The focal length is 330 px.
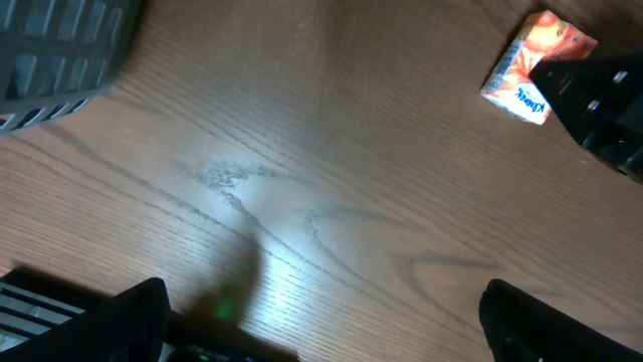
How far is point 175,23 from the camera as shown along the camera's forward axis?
267 millimetres

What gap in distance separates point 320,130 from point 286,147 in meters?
0.035

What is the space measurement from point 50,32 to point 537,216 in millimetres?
406

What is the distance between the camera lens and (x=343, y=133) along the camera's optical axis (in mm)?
296

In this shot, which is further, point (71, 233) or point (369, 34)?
point (71, 233)

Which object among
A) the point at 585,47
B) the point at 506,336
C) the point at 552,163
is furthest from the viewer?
the point at 552,163

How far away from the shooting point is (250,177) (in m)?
0.306

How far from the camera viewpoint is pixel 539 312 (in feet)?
0.233

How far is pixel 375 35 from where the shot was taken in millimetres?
274

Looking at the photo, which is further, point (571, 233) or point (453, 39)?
point (571, 233)

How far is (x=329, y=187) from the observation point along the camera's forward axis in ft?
1.019

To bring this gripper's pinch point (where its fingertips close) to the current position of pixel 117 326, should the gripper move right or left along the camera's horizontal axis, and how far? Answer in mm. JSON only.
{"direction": "left", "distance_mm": 46}

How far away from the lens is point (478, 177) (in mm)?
312

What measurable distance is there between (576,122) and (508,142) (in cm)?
8.1

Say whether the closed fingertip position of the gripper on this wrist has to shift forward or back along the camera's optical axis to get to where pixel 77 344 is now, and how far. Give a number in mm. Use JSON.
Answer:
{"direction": "back", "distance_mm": 32}

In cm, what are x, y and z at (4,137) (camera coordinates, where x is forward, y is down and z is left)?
(29.0, -3.9, 28.6)

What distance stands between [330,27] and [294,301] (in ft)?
0.879

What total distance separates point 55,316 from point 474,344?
17.46 inches

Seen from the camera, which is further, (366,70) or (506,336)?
(366,70)

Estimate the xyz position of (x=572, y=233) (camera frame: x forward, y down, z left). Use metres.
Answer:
(0.331, 0.054, -0.255)

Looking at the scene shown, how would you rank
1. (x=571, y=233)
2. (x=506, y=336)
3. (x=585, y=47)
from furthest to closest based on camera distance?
(x=571, y=233) > (x=585, y=47) > (x=506, y=336)

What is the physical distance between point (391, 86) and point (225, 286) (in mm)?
256

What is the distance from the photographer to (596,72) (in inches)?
8.77

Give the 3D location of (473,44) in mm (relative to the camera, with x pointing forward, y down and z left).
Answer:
(278, -117, -129)

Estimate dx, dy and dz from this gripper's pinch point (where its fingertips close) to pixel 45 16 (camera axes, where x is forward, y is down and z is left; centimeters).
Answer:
(6.8, -11.7, 13.9)

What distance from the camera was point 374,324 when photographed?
35.6 cm

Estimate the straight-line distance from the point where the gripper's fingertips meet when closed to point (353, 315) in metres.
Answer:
0.282
